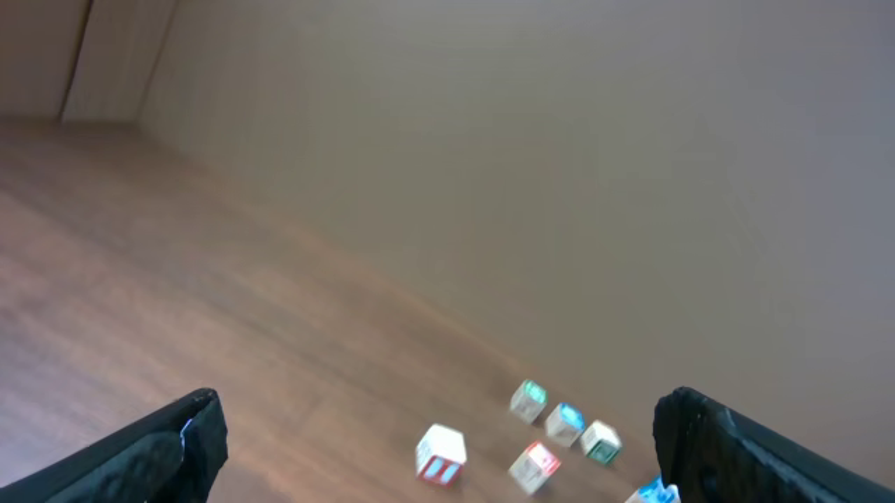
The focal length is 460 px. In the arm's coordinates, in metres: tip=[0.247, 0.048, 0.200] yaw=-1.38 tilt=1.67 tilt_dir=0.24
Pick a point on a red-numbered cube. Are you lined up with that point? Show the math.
Red-numbered cube: pixel (439, 447)
Going straight down, the gripper lands: below the image
Offset right in the image: about 0.103 m
Offset up in the image: about 0.215 m
Image right, in the arm's axes = (cos(yaw), sin(yaw)) = (cos(-1.38), sin(-1.38)) = (0.190, -0.982)
Image up, in the arm's axes = (-sin(yaw), cos(yaw)) = (0.982, 0.190)
Move = offset right * image right + offset up * image up = 0.103 * (0.190, -0.982) + 0.215 * (0.982, 0.190) = (0.231, -0.060) m
Target = tip + move = (0.247, 0.048) + (0.231, -0.060) = (0.478, -0.012) m
Length of the move = sqrt(0.231^2 + (-0.060)^2) = 0.239 m
Lined up (within 0.02 m)? 0.239 >= 0.02, so no
